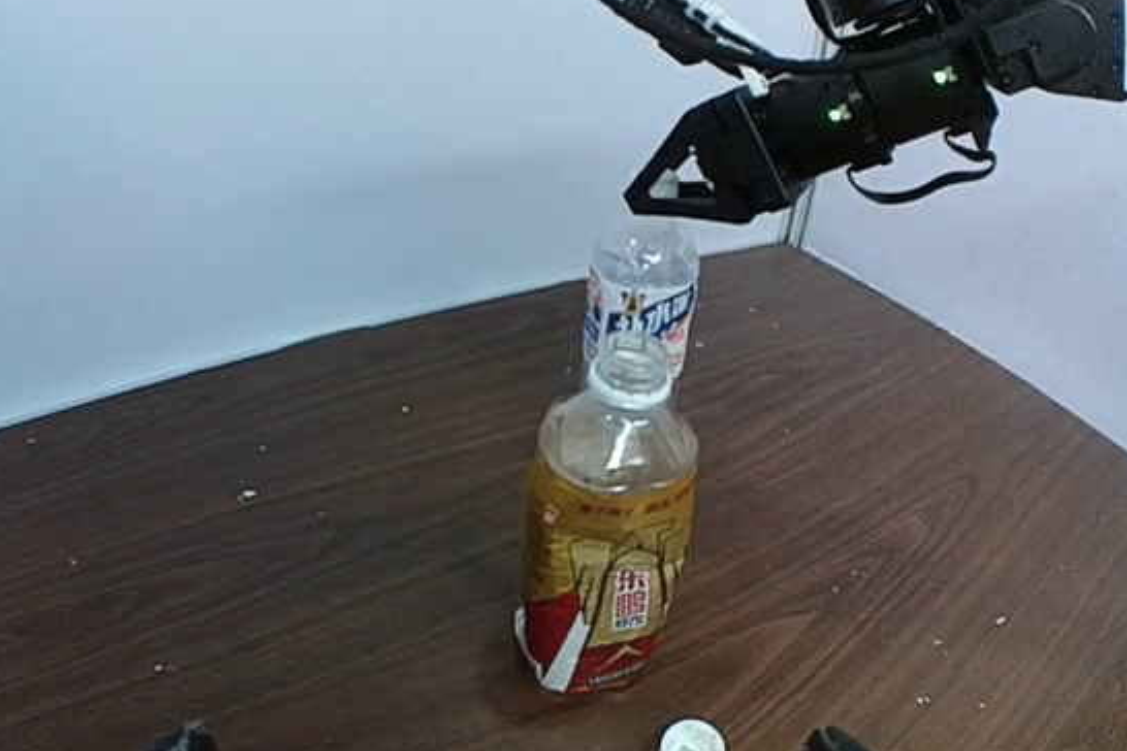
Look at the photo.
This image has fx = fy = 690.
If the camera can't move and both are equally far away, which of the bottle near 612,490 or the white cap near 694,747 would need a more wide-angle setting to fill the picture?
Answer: the bottle
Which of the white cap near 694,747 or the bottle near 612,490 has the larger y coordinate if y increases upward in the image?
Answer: the bottle
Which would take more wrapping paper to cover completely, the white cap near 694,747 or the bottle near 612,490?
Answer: the bottle
